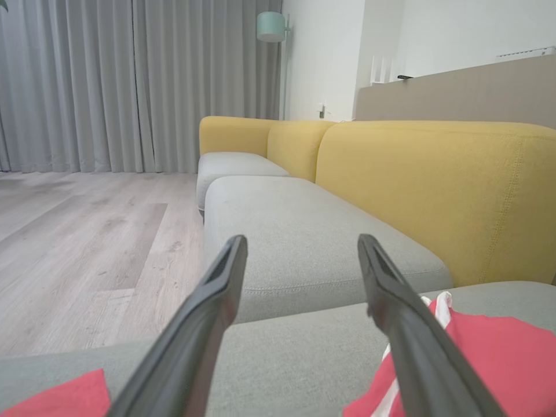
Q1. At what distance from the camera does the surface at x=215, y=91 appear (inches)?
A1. 132.3 in

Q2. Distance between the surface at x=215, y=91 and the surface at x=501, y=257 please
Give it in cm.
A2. 334.8 cm

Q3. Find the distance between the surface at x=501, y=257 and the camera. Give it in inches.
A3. 24.1 in

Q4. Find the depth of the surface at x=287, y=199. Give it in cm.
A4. 101.5 cm

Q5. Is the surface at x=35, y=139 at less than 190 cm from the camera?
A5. no

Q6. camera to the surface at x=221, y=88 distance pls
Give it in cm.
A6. 336.4 cm

